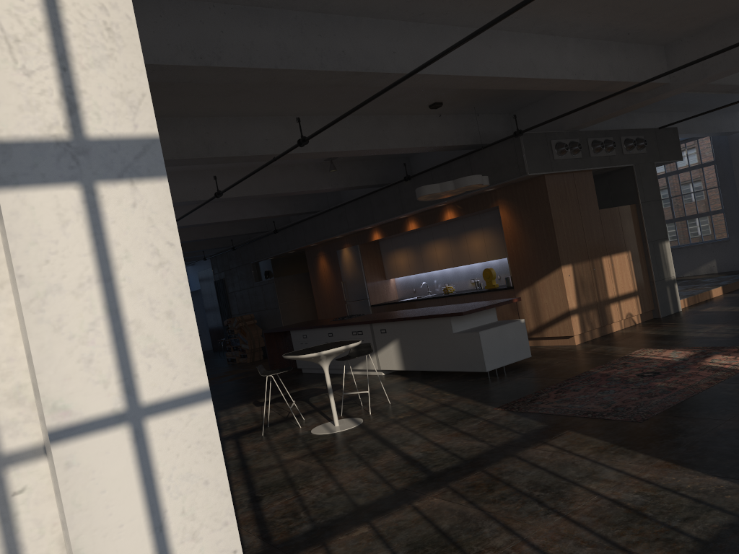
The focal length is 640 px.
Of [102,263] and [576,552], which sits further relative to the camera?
[576,552]

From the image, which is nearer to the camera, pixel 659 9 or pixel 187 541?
pixel 187 541

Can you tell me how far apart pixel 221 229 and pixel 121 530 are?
15.9m

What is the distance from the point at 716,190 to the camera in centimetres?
1705

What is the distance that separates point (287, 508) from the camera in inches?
196

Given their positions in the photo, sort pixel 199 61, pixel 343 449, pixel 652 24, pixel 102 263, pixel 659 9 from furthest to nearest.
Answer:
pixel 652 24 → pixel 659 9 → pixel 343 449 → pixel 199 61 → pixel 102 263

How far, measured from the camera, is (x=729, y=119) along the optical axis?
15.4 m

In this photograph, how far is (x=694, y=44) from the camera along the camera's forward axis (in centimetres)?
830

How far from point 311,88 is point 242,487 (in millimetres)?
4527

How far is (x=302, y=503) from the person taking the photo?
5.02m

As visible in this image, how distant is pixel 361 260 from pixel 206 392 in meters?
12.7

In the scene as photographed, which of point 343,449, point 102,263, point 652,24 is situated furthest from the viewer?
point 652,24

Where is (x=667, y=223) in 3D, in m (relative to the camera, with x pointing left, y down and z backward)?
(-7.77, -1.92, -18.31)

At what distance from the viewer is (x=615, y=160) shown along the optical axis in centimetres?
1083

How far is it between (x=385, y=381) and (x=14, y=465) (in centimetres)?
851

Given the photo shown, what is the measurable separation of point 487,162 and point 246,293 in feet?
34.9

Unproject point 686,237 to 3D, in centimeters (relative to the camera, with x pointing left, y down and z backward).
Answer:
(-814, -150, -1793)

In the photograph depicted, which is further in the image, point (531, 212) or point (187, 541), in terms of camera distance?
point (531, 212)

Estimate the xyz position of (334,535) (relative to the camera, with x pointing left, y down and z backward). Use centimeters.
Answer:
(41, 163, -425)

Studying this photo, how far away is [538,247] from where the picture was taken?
10.2 m

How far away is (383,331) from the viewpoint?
10407mm

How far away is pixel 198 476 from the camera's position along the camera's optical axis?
173 cm

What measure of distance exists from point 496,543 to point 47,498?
2.68 metres
